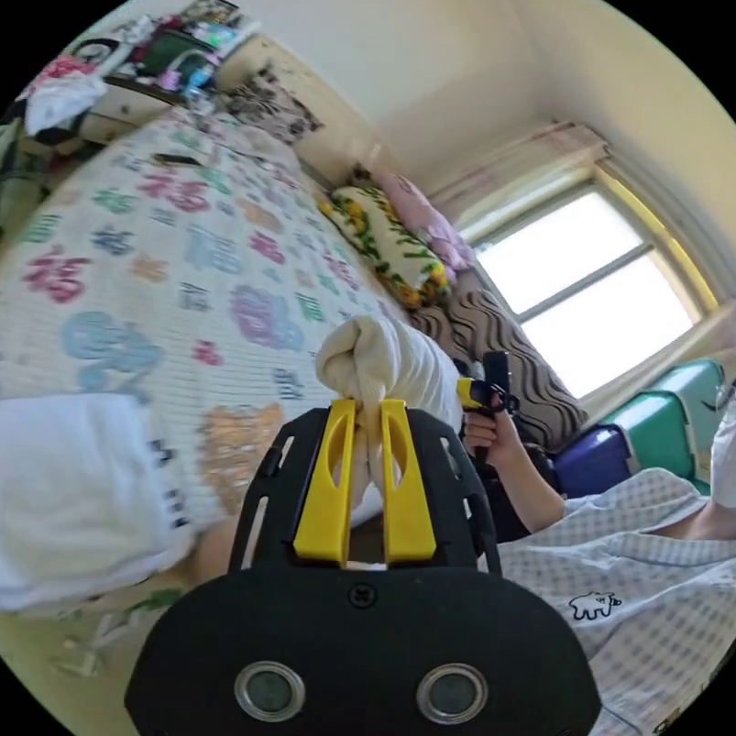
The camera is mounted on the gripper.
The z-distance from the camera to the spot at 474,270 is one hundred eighty-five centimetres.
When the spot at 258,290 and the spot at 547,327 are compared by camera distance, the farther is the spot at 547,327.
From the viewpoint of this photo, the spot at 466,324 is one hundred fifty-six centimetres away.
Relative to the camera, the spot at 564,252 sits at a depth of one hundred seventy-one centimetres.
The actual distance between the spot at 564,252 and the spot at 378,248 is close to one hundred sixty-four centimetres.
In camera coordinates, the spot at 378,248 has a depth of one hundred fifty-one centimetres.
